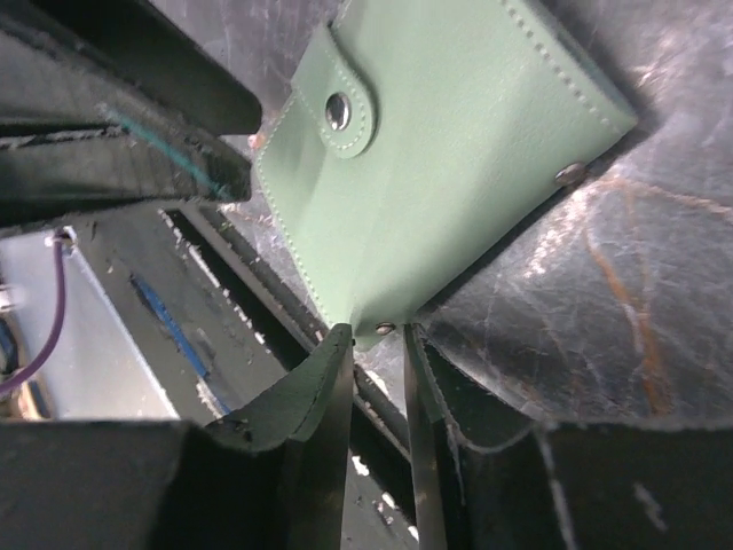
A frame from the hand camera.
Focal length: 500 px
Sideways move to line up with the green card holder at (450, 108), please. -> 1.7 cm to the right
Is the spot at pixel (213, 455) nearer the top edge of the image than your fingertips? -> no
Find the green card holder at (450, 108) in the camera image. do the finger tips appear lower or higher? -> lower
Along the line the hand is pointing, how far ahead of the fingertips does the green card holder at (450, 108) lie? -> 2.1 cm
